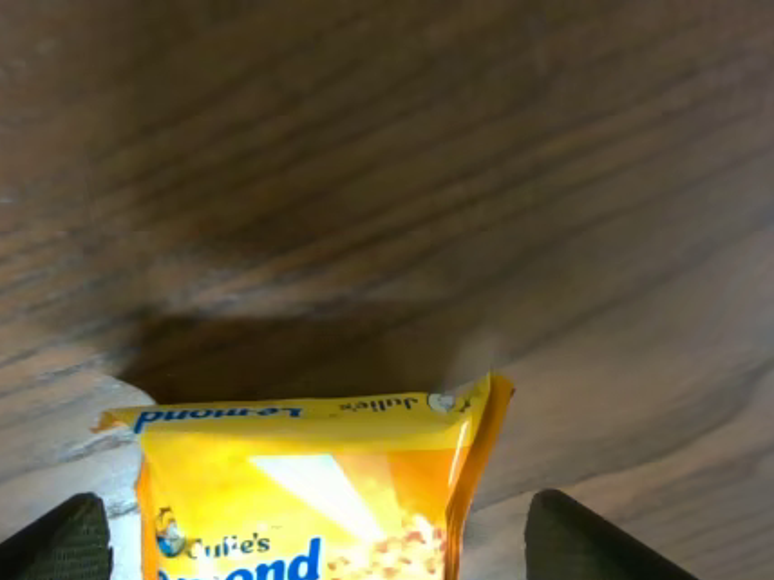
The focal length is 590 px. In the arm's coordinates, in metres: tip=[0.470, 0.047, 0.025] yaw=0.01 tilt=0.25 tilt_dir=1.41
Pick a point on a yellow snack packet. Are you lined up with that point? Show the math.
Yellow snack packet: pixel (306, 524)
Spot straight below the gripper: (306, 511)
Offset right in the picture ≈ 0.000 m
Offset up in the picture ≈ -0.002 m
Picture right, in the arm's axes = (cos(yaw), sin(yaw)) = (cos(0.01), sin(0.01)) = (1.000, 0.010)
Picture up, in the arm's axes = (-sin(yaw), cos(yaw)) = (-0.010, 1.000)
Move = offset right × picture right + offset up × picture up = 0.000 × (1.000, 0.010) + (-0.002) × (-0.010, 1.000) = (0.000, -0.002) m
Goal = tip + move = (0.470, 0.047) + (0.000, -0.002) = (0.470, 0.045) m
Distance to move = √(0.000² + (-0.002)²) = 0.002 m
Lined up (within 0.02 m)? 0.002 < 0.02, so yes
